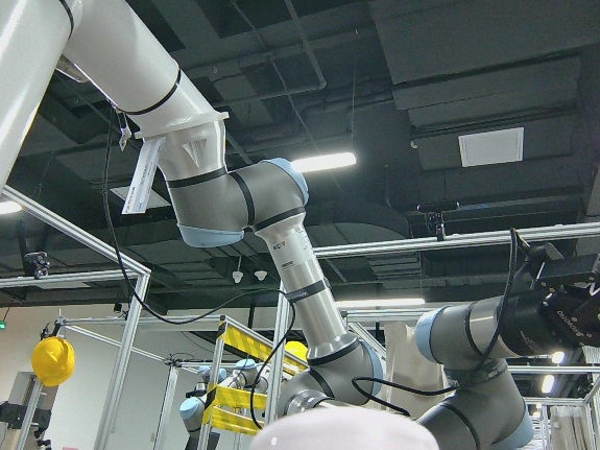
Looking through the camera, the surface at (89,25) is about 0.652 m away.
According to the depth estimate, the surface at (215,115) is 0.863 m from the camera.
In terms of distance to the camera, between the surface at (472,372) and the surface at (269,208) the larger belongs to the surface at (269,208).
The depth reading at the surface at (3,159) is 0.516 m.
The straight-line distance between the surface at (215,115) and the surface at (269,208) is 0.204 m.
